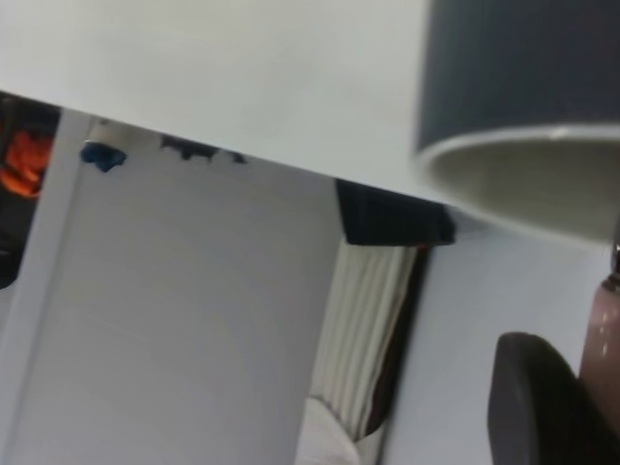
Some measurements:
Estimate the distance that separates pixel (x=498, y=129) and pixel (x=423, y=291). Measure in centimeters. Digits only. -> 116.0
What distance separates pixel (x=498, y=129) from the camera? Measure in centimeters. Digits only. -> 8.3
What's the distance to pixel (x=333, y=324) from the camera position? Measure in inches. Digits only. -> 54.8
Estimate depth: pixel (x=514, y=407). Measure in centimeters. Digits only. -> 10.3
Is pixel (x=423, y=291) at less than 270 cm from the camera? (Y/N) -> Y.
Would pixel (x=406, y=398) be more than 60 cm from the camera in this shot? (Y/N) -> Y.
